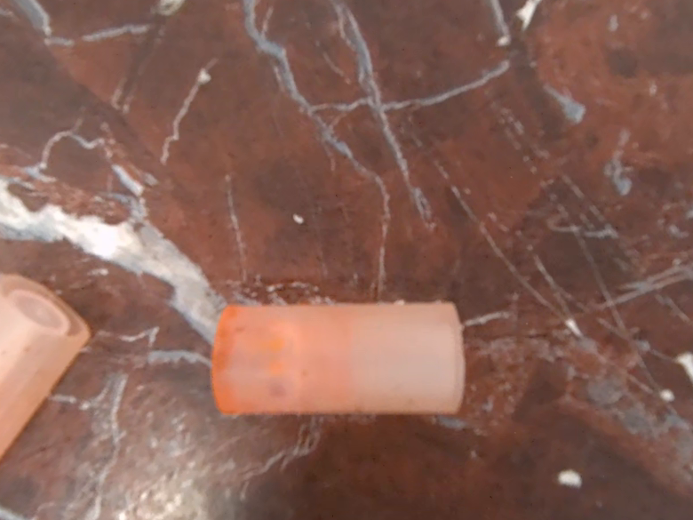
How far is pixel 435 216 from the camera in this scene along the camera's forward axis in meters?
0.099

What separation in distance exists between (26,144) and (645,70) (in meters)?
0.104

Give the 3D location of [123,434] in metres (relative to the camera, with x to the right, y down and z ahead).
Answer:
(-0.037, 0.027, 0.101)

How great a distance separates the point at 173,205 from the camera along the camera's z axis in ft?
0.328

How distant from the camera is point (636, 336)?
98mm

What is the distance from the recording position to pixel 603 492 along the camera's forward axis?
9.8cm

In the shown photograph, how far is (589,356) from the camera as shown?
0.098 meters

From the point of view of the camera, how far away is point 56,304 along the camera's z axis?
98mm

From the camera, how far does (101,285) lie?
100mm

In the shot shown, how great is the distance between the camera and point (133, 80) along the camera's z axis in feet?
0.328

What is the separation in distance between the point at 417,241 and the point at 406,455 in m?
0.033

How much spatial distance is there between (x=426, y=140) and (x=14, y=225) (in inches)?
2.74

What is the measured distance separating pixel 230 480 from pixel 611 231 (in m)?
0.073

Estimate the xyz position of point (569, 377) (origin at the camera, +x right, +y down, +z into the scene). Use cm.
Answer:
(3.6, 1.8, 9.8)

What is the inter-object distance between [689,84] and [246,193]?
0.247 feet

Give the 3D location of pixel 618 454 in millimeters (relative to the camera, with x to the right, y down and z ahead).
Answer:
(45, 30, 98)

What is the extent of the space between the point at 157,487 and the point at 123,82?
6.3 centimetres

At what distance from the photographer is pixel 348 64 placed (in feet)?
0.324
